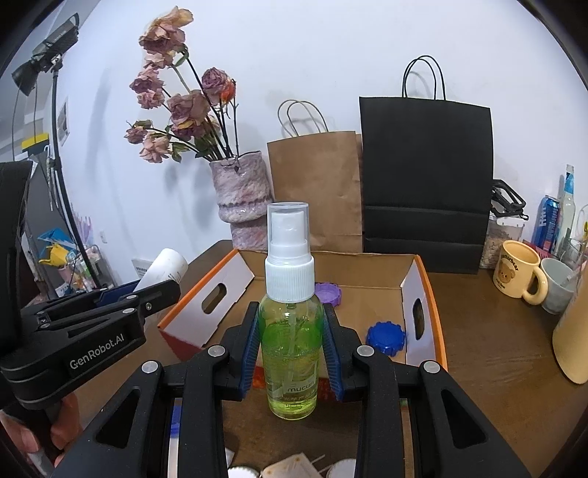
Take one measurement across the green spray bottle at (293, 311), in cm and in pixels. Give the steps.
Physical size: about 3.1 cm
Endpoints: (258, 311), (323, 311)
Apparent size = 323 - 258 = 65 px
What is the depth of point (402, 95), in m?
0.342
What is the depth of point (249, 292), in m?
0.409
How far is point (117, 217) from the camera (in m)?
0.924
